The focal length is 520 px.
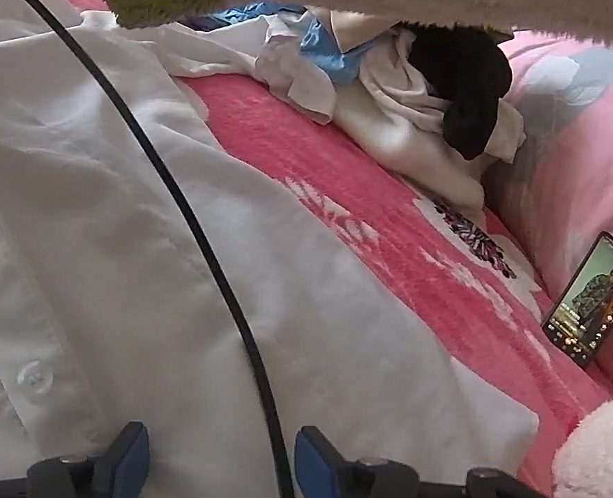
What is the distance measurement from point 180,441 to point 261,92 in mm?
432

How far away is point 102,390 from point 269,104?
0.407 meters

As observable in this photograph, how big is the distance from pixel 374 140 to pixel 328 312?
0.395m

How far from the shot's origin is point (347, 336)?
244mm

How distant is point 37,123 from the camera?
0.752ft

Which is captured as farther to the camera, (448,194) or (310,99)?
(448,194)

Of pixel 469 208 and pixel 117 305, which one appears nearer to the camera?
pixel 117 305

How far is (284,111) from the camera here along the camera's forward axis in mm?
517

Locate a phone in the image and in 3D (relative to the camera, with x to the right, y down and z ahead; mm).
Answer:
[593, 300], at (351, 50, 564)

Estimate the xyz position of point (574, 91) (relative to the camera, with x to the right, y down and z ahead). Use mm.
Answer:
(423, -254, 715)

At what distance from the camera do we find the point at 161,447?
14.7 centimetres

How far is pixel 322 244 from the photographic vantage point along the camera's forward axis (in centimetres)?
28.0

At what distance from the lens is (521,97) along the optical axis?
0.781m

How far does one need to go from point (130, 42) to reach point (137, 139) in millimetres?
113

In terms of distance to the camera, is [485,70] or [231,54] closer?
[231,54]

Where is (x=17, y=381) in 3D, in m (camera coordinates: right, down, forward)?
(-0.083, 0.037, 0.131)

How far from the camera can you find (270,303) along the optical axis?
22.7 cm

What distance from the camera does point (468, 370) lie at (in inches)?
11.73

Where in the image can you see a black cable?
(189, 216)
